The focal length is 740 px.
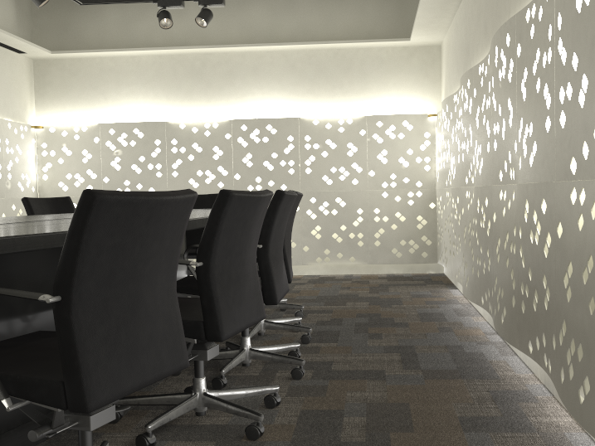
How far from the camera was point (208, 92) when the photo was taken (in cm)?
669

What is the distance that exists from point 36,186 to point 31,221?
411 centimetres

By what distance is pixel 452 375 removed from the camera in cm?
291

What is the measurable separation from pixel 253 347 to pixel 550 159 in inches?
57.4

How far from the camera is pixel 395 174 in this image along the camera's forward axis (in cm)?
643

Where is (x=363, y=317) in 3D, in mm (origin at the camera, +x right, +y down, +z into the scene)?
(394, 558, 4342)

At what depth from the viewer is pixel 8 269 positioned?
213cm

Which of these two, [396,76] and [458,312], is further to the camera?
[396,76]

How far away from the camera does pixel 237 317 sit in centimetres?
228

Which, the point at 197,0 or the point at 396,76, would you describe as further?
the point at 396,76

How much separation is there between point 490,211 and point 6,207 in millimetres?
4266

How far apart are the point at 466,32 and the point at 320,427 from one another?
128 inches

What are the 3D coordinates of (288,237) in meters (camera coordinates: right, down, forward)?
(-0.04, 0.07, 3.61)

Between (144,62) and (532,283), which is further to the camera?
(144,62)

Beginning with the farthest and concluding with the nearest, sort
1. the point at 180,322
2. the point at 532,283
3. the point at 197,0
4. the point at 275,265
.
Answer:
1. the point at 197,0
2. the point at 275,265
3. the point at 532,283
4. the point at 180,322

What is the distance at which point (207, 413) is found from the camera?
8.21ft

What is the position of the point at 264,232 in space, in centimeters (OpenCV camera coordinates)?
(-13, 4, 283)

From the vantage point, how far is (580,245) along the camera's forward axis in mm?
2010

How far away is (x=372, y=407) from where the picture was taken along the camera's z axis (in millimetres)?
2507

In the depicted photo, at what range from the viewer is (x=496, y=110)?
327 centimetres

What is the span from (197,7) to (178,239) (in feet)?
17.3

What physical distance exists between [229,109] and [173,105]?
52 centimetres

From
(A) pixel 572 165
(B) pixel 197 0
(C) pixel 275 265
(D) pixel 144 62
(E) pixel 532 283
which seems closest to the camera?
(A) pixel 572 165
